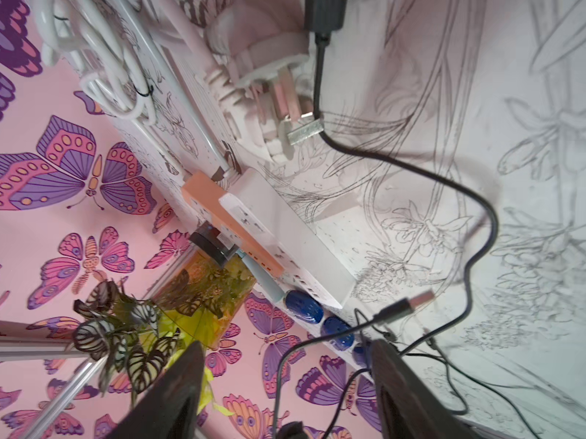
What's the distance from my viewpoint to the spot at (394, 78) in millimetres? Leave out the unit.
97
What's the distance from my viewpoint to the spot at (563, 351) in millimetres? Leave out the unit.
154
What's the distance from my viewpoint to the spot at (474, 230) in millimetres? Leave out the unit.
128
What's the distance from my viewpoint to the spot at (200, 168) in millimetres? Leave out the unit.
296
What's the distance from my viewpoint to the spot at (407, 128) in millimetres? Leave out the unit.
109
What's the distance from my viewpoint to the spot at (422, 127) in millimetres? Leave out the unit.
105
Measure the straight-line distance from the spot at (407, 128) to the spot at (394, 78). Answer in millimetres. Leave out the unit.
22
